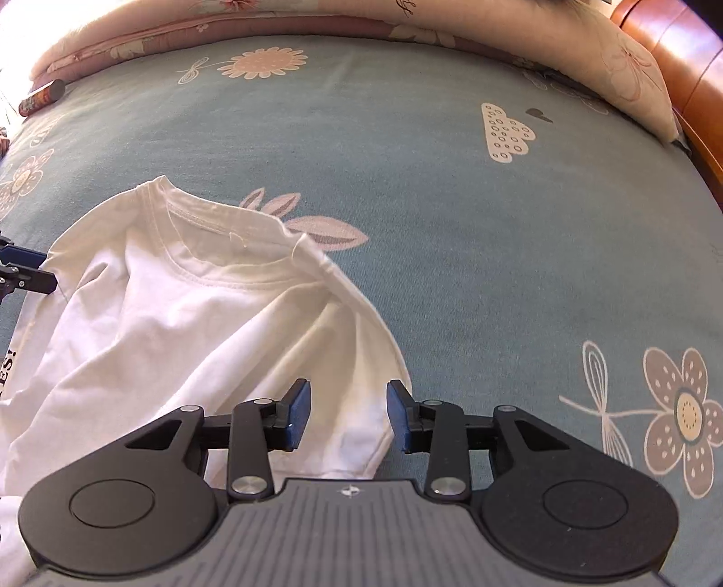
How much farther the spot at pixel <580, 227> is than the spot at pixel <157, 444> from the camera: 19.2 cm.
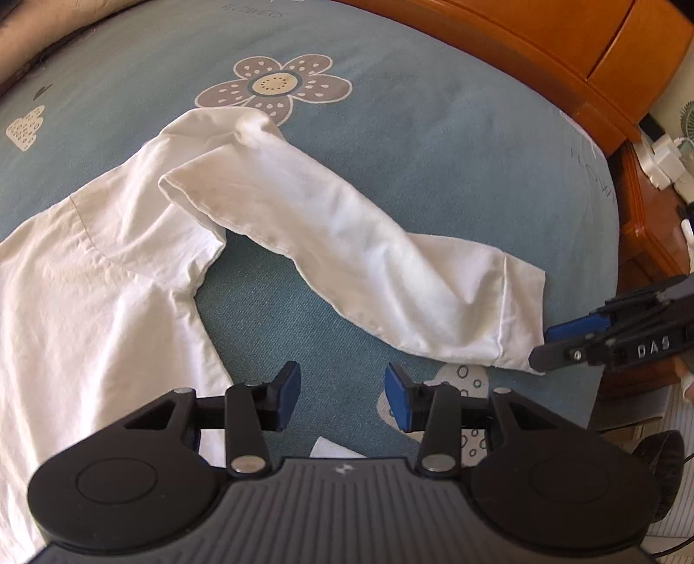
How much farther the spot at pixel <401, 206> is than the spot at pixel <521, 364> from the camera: 4.2 cm.
